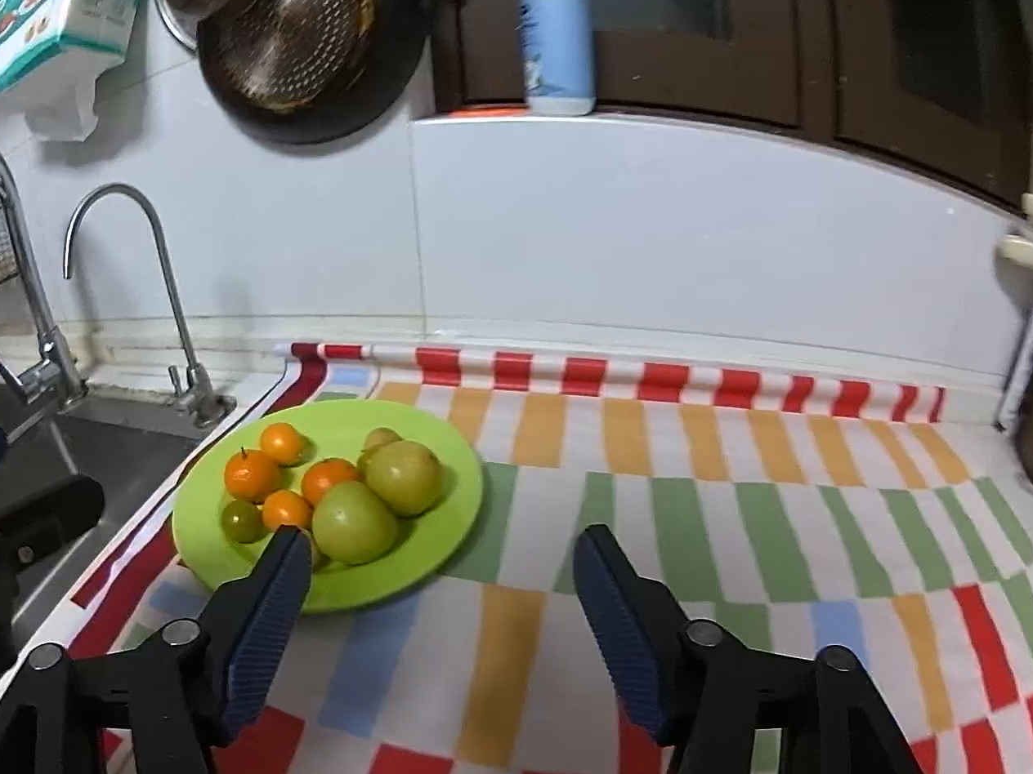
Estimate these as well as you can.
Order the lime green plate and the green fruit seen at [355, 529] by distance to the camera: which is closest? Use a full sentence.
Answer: Of the lime green plate and the green fruit seen at [355, 529], the one in front from the camera's view is the green fruit.
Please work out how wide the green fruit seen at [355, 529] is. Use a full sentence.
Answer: The real-world width of the green fruit seen at [355, 529] is close to 1.9 inches.
